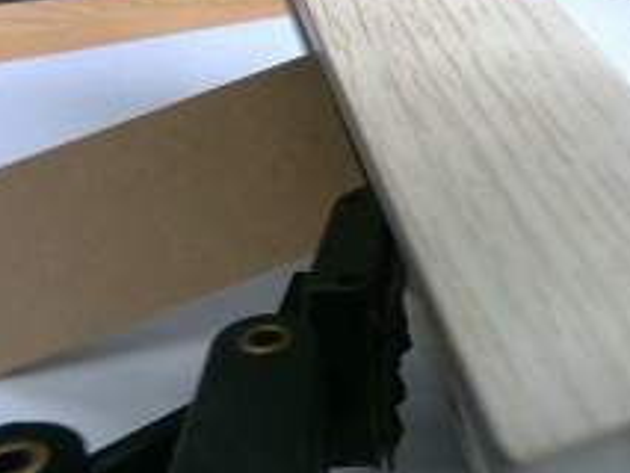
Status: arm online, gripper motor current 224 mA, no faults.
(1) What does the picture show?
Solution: A black gripper jaw is next to a pale wood-grain object, with a flat brown piece and white surfaces behind them.
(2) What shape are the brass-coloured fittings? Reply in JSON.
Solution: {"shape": "ring"}
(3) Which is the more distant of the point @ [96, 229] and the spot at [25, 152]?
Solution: the spot at [25, 152]
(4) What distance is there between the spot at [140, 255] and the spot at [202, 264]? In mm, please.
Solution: 20 millimeters
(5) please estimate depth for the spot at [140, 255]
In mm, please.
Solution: 209 millimeters
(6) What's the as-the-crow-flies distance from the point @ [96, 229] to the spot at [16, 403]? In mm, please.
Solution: 67 millimeters
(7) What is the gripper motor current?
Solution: 224 mA
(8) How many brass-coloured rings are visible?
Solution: There are two brass-coloured rings visible.
